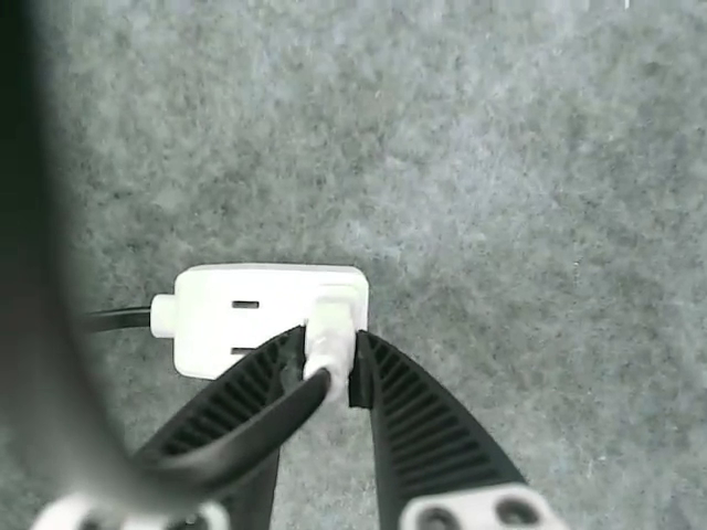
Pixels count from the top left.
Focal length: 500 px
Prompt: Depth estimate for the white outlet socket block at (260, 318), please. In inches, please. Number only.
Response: 4.9

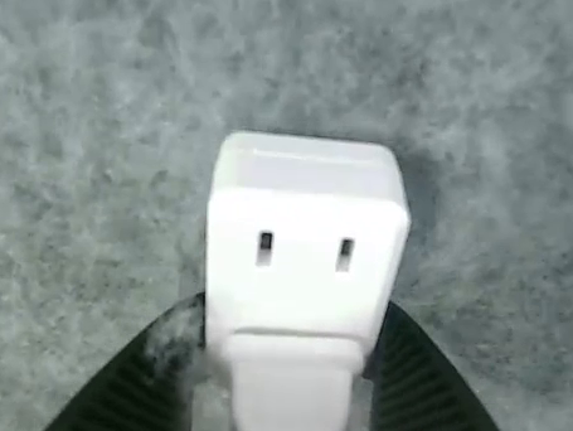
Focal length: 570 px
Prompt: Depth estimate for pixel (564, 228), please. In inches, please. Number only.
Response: 4.4

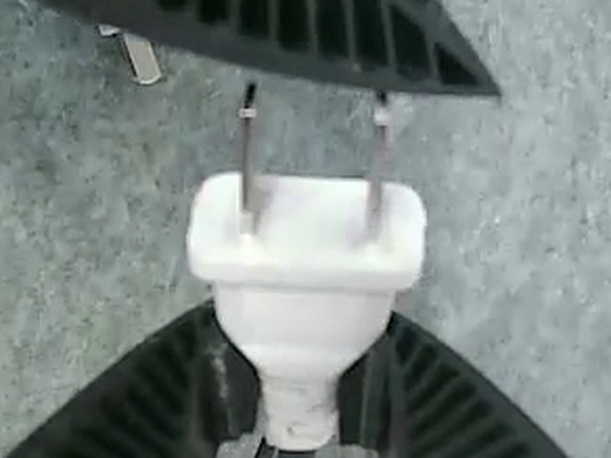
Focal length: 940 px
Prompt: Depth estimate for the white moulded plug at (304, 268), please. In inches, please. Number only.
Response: 4.2

